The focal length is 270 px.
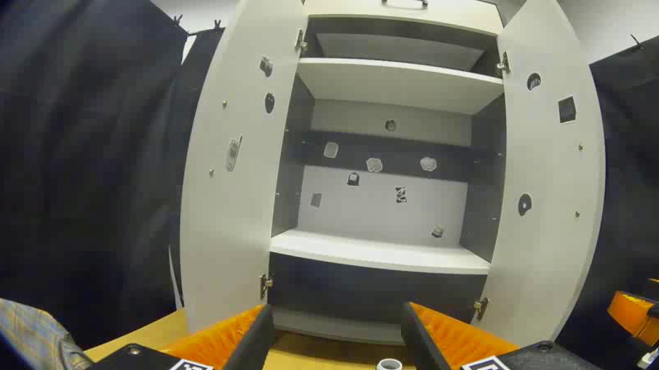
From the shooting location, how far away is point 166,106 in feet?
2.995

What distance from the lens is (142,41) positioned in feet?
2.316

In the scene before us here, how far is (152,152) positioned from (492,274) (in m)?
1.093

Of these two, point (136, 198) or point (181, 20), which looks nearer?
point (136, 198)

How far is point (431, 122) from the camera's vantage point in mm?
321

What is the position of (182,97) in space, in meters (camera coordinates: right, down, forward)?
(-0.639, -0.423, 0.958)

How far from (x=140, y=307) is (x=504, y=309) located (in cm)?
113.5

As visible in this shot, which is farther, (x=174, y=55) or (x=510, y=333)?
(x=174, y=55)

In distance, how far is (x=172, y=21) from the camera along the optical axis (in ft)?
2.772

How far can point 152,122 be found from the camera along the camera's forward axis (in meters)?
0.847

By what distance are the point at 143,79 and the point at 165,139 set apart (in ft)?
0.989

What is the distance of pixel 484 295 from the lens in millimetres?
176

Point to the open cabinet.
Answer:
[391, 130]

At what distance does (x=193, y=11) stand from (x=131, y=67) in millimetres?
620

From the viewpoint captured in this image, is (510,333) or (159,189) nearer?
(510,333)

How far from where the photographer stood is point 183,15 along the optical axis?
97.9 cm

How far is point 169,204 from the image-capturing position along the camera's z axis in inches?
36.33

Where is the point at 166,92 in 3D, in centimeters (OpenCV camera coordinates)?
(-69.5, -43.9, 90.4)
